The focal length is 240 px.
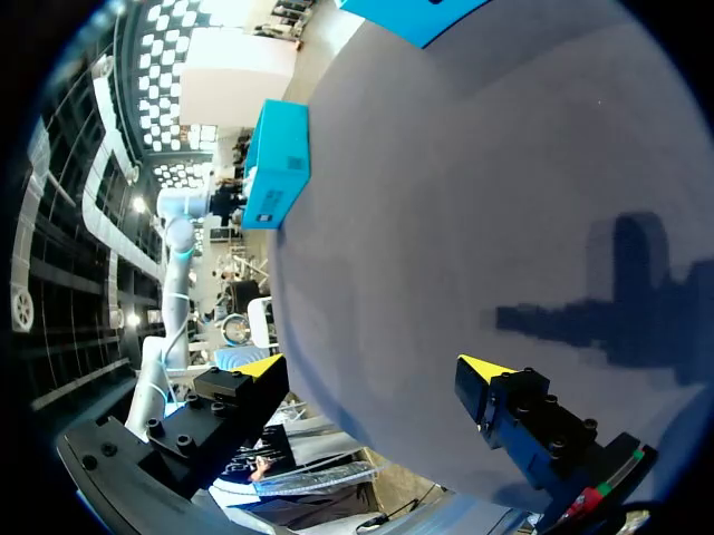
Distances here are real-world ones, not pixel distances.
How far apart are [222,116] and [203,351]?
660.6cm

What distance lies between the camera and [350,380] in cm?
43.0

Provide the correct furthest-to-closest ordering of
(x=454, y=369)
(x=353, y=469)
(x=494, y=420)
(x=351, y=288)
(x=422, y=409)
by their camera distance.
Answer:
1. (x=353, y=469)
2. (x=351, y=288)
3. (x=422, y=409)
4. (x=454, y=369)
5. (x=494, y=420)

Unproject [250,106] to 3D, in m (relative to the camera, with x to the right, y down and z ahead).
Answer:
(-2.939, -4.042, 4.016)

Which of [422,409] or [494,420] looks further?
[422,409]

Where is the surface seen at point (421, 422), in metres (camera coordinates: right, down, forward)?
(0.068, 0.210, 0.278)

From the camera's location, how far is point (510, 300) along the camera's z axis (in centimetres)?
18.5

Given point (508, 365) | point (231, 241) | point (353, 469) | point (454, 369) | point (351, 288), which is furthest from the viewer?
point (231, 241)

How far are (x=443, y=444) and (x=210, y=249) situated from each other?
8177mm

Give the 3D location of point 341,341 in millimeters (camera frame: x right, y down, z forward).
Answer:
(-60, 133, 446)

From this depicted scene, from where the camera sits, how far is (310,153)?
1.782 ft

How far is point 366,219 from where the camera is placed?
359 millimetres

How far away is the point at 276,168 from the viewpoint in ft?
1.618

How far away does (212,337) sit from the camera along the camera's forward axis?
5701 mm

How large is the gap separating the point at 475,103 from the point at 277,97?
597.5cm

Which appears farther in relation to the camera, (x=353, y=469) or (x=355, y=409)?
(x=353, y=469)

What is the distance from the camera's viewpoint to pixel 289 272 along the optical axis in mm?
712

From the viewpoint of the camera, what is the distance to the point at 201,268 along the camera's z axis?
20.001 feet

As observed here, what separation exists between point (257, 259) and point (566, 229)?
18.358ft

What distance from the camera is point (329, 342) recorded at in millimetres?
494

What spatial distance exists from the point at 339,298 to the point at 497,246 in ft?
1.030

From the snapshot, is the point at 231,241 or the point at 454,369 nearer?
the point at 454,369

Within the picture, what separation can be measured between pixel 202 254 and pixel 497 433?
8273mm
